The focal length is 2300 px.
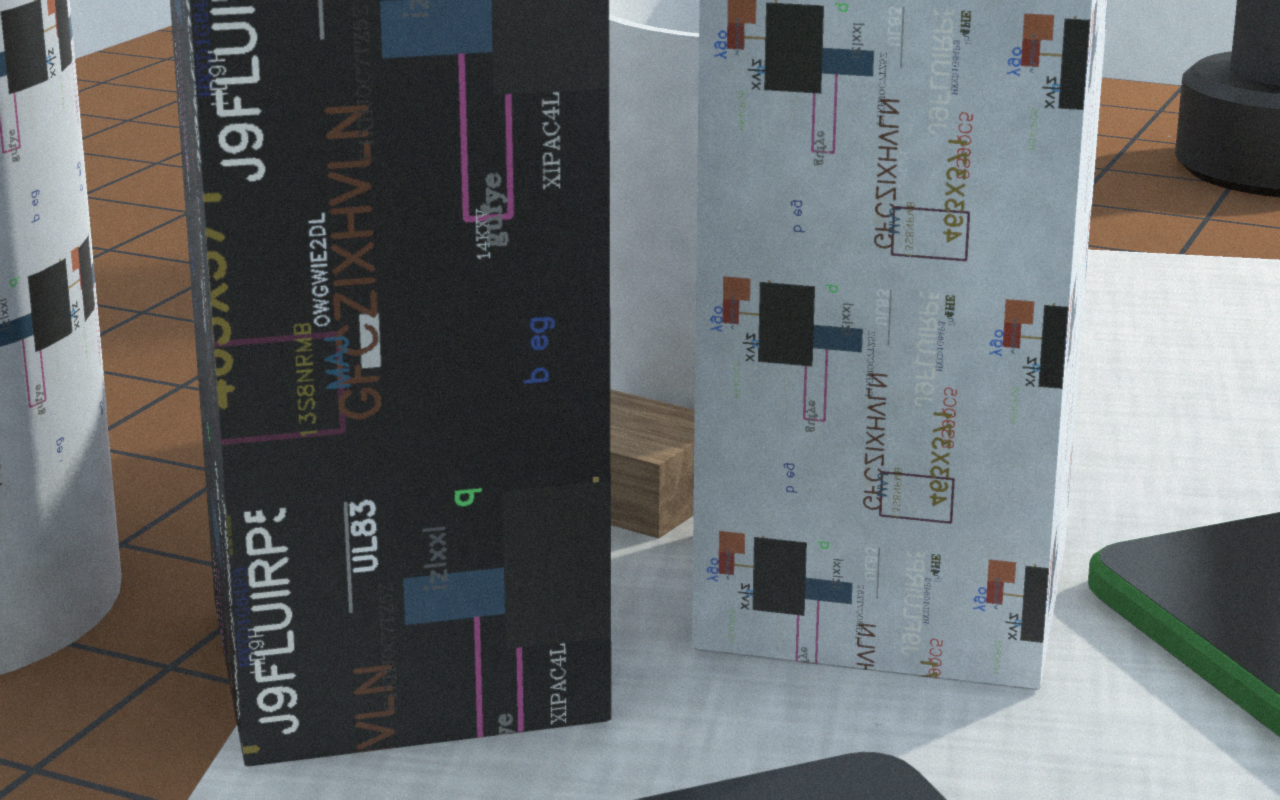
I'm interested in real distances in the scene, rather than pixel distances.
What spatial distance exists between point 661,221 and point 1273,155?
30.9 centimetres

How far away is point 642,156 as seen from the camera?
53.1 cm

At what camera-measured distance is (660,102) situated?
52.3cm

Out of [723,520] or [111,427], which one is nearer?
[723,520]

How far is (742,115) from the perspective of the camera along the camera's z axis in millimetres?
425

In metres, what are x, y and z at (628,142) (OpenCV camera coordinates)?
(-0.003, -0.060, 0.534)

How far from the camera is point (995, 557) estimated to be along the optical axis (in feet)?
1.459

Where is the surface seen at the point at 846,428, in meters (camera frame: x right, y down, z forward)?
(0.040, 0.005, 0.442)

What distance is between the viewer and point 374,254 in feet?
1.297

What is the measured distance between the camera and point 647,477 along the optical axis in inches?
20.25

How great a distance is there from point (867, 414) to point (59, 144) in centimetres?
16.5

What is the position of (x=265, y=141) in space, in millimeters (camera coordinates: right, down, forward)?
(-62, -43, 384)

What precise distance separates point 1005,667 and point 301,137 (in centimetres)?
17.5

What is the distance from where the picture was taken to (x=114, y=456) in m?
0.564

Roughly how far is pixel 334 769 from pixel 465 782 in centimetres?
2.5

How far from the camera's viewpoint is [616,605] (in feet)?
1.600

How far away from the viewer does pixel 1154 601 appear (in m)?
0.472

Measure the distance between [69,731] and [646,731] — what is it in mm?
111

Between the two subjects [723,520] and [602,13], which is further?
[723,520]

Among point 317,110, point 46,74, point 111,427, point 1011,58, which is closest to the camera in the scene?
point 317,110

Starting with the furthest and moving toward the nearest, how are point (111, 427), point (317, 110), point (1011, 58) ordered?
point (111, 427) → point (1011, 58) → point (317, 110)

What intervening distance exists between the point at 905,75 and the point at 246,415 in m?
0.132

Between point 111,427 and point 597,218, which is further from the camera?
point 111,427
